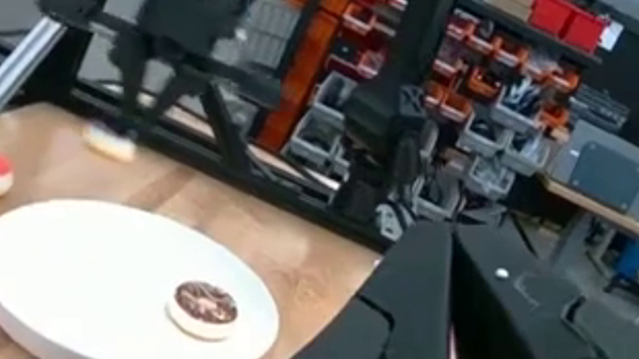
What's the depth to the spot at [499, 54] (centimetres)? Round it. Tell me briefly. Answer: Measured from the camera, the spot at [499, 54] is 218 cm away.
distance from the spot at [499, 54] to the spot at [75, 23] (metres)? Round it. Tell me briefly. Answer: A string stretched from the spot at [499, 54] to the spot at [75, 23] would measure 1.91 m.
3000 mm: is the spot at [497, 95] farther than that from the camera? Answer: no
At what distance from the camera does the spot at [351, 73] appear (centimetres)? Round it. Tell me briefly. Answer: The estimated depth of the spot at [351, 73] from the camera is 244 cm.
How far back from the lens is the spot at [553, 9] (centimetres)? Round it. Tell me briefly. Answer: The depth of the spot at [553, 9] is 211 cm.
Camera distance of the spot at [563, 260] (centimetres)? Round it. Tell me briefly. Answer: The range from the camera to the spot at [563, 260] is 259 cm.
